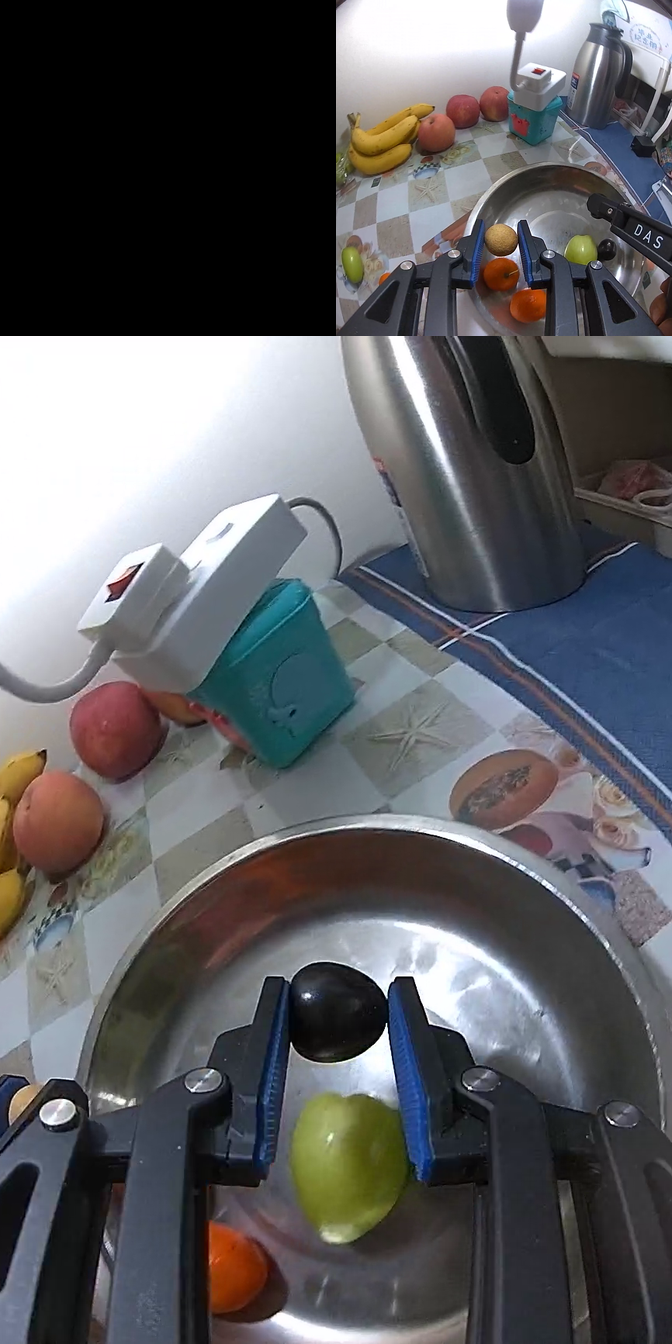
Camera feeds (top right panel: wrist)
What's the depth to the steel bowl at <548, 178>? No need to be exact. 0.22 metres
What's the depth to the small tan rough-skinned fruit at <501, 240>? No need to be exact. 0.10 metres
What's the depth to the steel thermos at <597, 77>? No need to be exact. 0.27 metres
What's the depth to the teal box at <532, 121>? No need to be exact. 0.25 metres
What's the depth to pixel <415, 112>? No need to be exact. 0.27 metres
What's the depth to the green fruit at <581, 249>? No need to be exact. 0.14 metres
